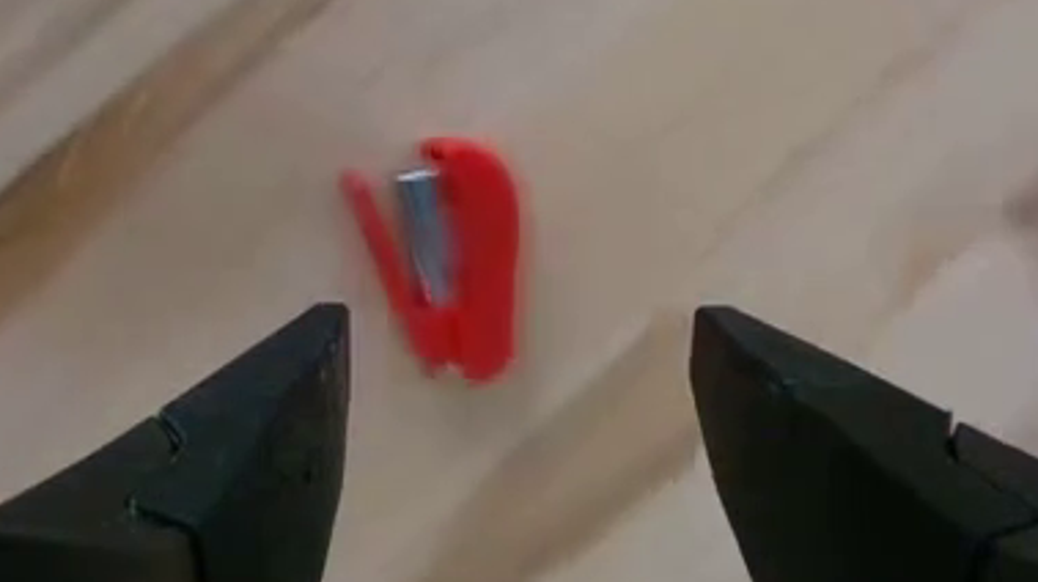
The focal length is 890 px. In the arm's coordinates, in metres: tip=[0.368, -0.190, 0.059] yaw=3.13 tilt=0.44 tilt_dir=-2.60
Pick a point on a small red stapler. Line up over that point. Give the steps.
Small red stapler: pixel (446, 262)
Where the gripper would land: (425, 298)
Gap right in the picture ≈ 0.004 m
Gap up in the picture ≈ 0.005 m
Picture right, in the arm's axes = (cos(yaw), sin(yaw)) = (cos(3.13), sin(3.13)) = (-1.000, 0.012)
Picture up, in the arm's axes = (-sin(yaw), cos(yaw)) = (-0.012, -1.000)
Move = gap right × picture right + gap up × picture up = 0.004 × (-1.000, 0.012) + 0.005 × (-0.012, -1.000) = (-0.004, -0.005) m
Target = tip + move = (0.368, -0.190) + (-0.004, -0.005) = (0.364, -0.195) m
Distance to move = √((-0.004)² + (-0.005)²) = 0.006 m
Already lined up (within 0.02 m)? 0.006 < 0.02, so yes
